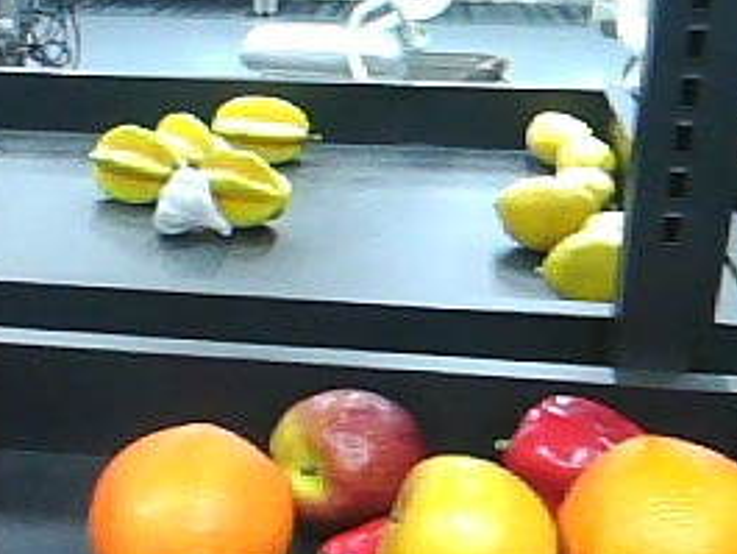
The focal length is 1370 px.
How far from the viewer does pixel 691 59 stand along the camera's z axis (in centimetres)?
73.4

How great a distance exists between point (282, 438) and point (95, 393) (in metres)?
0.139

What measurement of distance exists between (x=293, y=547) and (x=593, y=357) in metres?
0.259

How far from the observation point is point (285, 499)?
0.624 m

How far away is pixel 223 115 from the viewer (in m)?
1.433

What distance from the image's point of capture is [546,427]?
0.711 m

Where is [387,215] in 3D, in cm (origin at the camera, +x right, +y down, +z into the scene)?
(1.8, -5.7, 128.3)

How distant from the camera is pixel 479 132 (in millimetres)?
1537

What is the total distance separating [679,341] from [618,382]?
0.046 meters

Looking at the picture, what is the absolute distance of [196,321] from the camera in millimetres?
871

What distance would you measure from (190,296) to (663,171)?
29.6 cm

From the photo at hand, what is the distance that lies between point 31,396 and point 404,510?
0.267m

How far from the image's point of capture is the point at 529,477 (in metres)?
0.695

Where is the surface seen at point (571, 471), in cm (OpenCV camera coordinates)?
(9.9, 9.6, 68.8)

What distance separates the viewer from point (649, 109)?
74.9 centimetres

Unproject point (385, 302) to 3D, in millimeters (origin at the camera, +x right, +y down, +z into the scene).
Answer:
(11, 16, 865)

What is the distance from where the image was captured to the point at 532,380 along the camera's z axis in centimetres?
76.4
